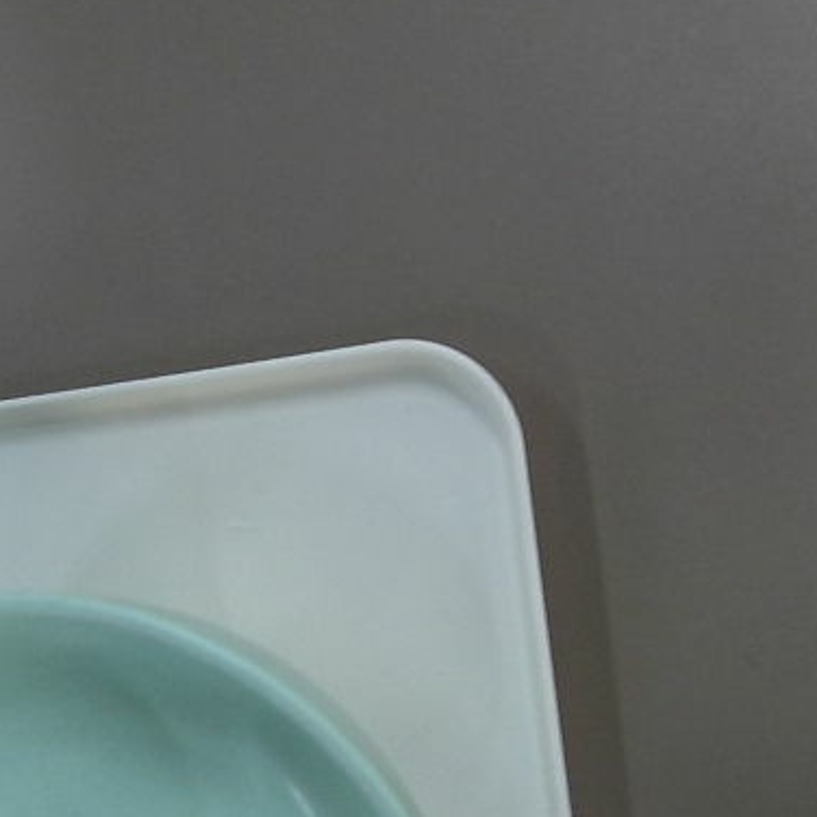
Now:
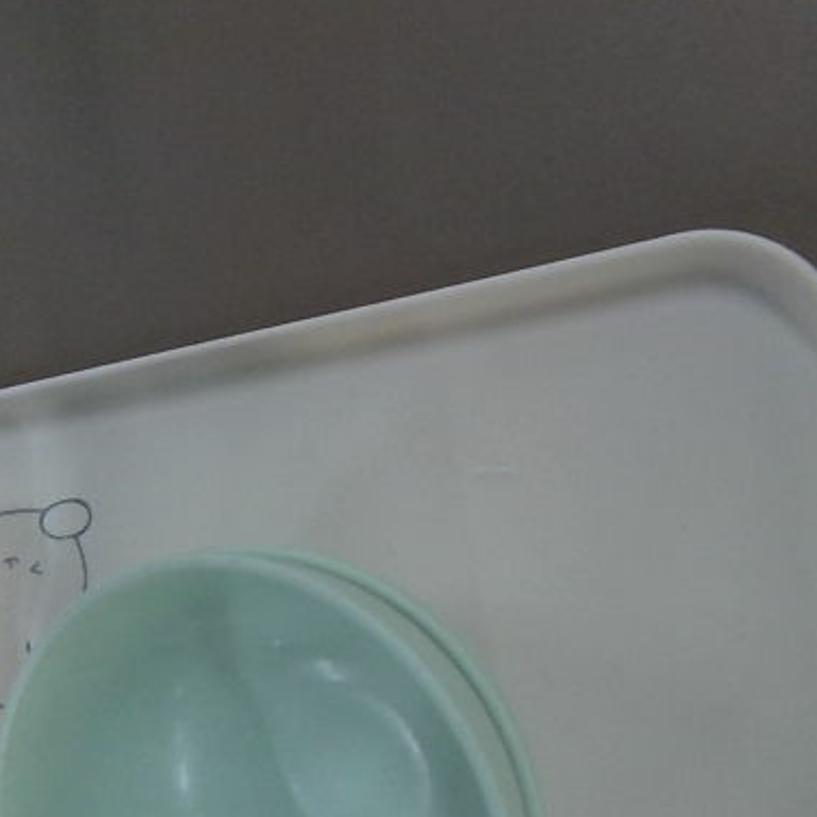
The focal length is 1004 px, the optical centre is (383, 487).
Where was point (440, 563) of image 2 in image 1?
[195, 603]
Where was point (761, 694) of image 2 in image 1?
[446, 721]
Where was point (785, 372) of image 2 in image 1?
[473, 458]
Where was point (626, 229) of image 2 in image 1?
[356, 328]
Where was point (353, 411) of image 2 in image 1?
[127, 468]
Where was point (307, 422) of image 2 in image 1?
[88, 475]
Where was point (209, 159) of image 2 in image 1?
[11, 236]
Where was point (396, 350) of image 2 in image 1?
[165, 417]
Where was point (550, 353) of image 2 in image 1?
[291, 428]
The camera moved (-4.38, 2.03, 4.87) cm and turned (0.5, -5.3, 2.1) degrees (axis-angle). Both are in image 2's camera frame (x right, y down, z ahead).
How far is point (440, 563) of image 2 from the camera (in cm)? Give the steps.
Match in image 1: (195, 603)
Lens distortion: small
Without the rotation = (195, 603) rotated by (-0.5, 5.3, -2.1) degrees = (294, 615)
Parallax in x = 294 - 440 = -146 px
Pixels from centre = 294 - 383 = -89 px
Depth = (focal length × move right - pixels from centre × move ahead) / parallax = (1004 × (-4.38) - (-89) × 4.87) / (-146) = (-4397.52 - (-433.43)) / (-146) = -3964.09 / (-146) = 27.2 cm
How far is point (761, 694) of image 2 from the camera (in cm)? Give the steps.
Match in image 1: (446, 721)
Lens distortion: small
Without the rotation = (446, 721) rotated by (-0.5, 5.3, -2.1) degrees = (549, 729)
Parallax in x = 549 - 761 = -212 px
Pixels from centre = 549 - 383 = 166 px
Depth = (focal length × move right - pixels from centre × move ahead) / parallax = (1004 × (-4.38) - 166 × 4.87) / (-212) = (-4397.52 - 808.42) / (-212) = -5205.94 / (-212) = 24.6 cm
